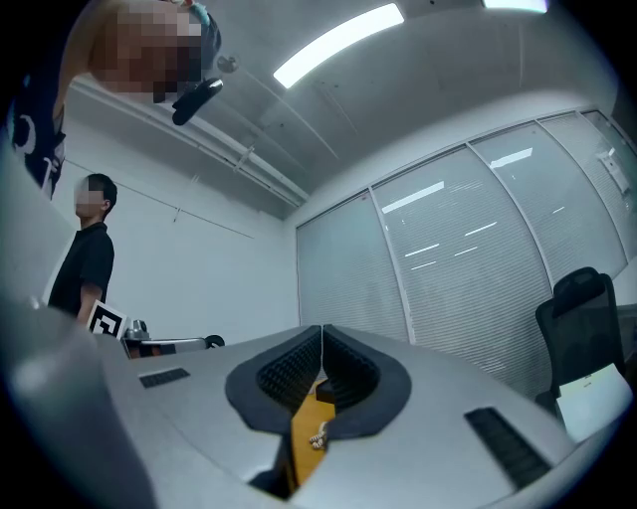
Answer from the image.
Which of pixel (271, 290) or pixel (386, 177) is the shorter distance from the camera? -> pixel (386, 177)
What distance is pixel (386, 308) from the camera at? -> 1.07 metres
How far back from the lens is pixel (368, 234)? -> 1.34 metres
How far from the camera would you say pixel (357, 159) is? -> 1.69 metres
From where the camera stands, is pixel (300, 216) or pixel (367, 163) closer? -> pixel (367, 163)
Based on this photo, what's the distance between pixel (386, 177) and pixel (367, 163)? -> 0.38 metres
